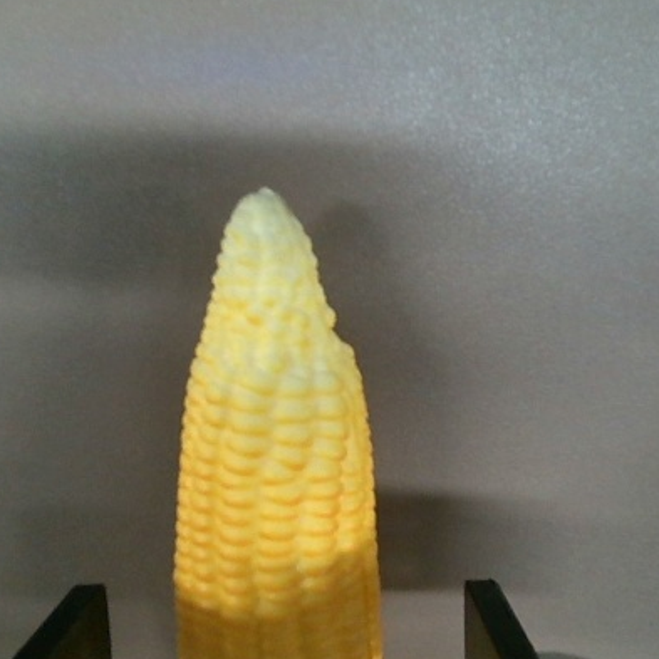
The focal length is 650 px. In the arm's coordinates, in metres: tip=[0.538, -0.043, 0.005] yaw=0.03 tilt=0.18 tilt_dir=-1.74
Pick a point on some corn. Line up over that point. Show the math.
Corn: at (277, 565)
Where the gripper would land: (288, 596)
Error right in the image: about 0.002 m
Error up in the image: about 0.032 m
Image right, in the arm's axes = (cos(yaw), sin(yaw)) = (cos(0.03), sin(0.03)) = (1.000, 0.030)
Image up, in the arm's axes = (-sin(yaw), cos(yaw)) = (-0.030, 1.000)
Move = error right * image right + error up * image up = 0.002 * (1.000, 0.030) + 0.032 * (-0.030, 1.000) = (0.001, 0.032) m
Target = tip + move = (0.538, -0.043) + (0.001, 0.032) = (0.539, -0.011) m
Length of the move = sqrt(0.001^2 + 0.032^2) = 0.032 m
Lined up already (within 0.02 m)? 0.032 >= 0.02, so no
